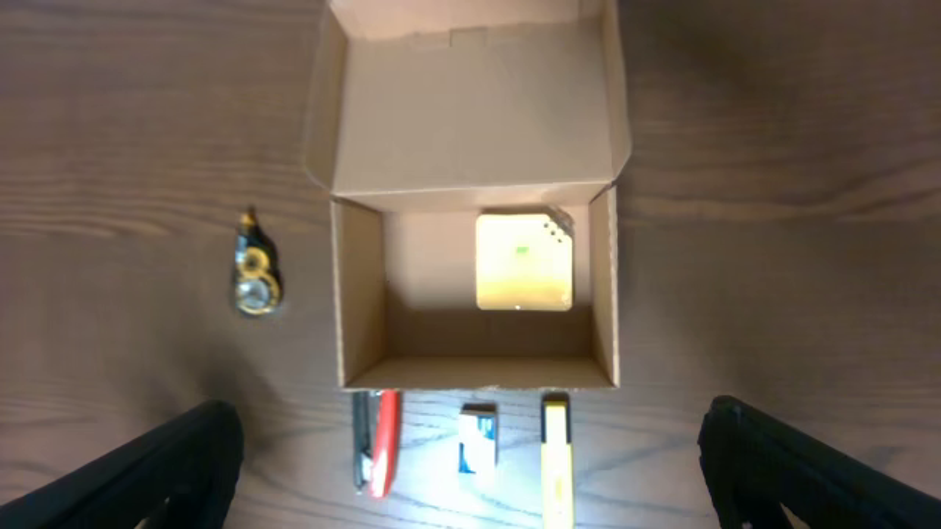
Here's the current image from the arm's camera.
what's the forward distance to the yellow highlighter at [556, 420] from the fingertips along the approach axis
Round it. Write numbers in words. Twenty-four centimetres.
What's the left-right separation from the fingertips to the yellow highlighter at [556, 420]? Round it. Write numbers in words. Right: seven centimetres.
